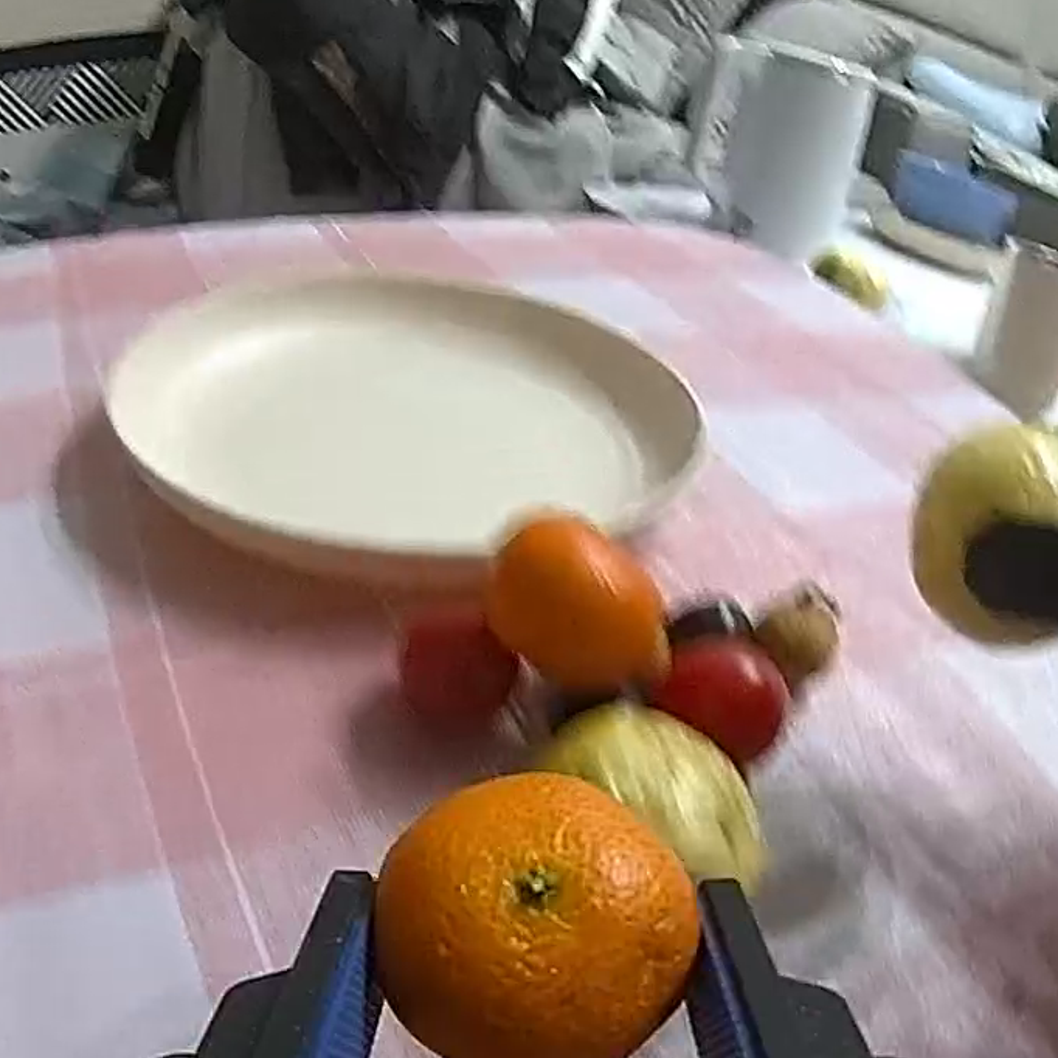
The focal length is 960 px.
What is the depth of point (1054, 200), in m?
1.275
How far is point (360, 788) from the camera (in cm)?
23.5
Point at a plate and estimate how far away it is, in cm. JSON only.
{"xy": [340, 425], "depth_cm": 35.6}
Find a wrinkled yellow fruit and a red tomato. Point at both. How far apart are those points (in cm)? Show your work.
Wrinkled yellow fruit: at (1004, 467), depth ≈ 19.3 cm
Red tomato: at (728, 692), depth ≈ 23.1 cm
Difference in the image plane ≈ 7.7 cm
Depth difference = 23.1 - 19.3 = 3.8 cm
Straight-line distance = sqrt(difference in the image plane^2 + depth difference^2) = sqrt(7.7^2 + 3.8^2) = 8.6 cm
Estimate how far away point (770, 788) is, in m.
0.255
